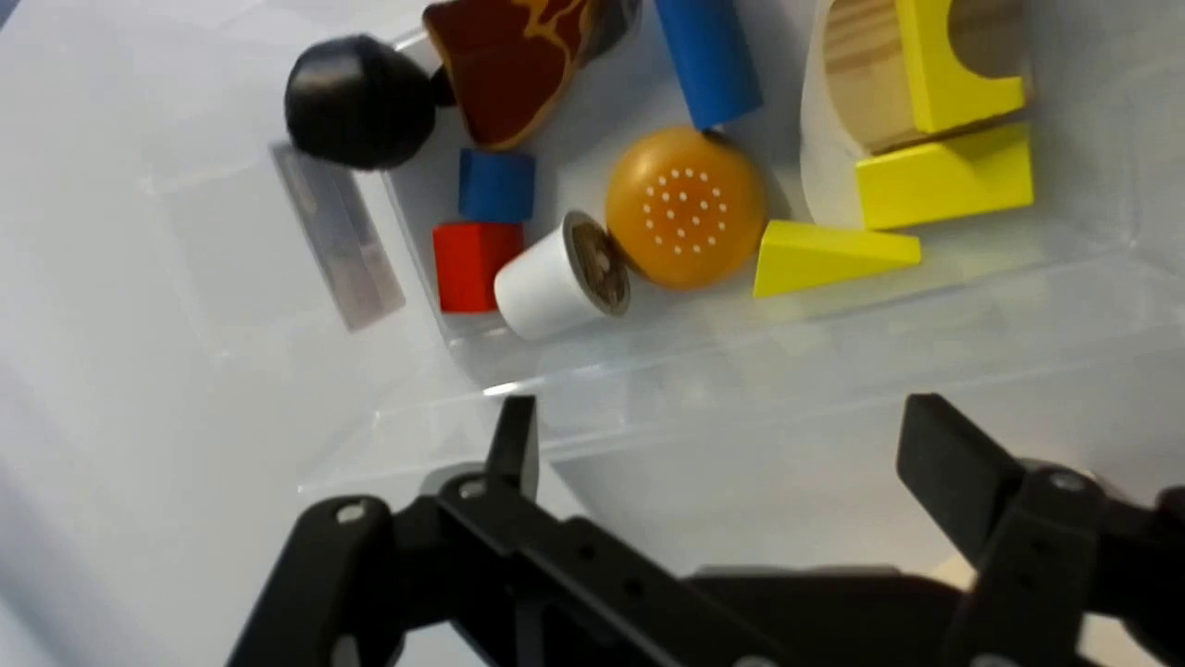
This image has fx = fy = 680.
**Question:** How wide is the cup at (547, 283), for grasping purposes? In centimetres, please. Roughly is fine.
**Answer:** about 4 centimetres

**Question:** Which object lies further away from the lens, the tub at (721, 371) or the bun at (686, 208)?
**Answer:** the tub

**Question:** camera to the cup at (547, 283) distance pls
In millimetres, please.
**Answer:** about 287 millimetres

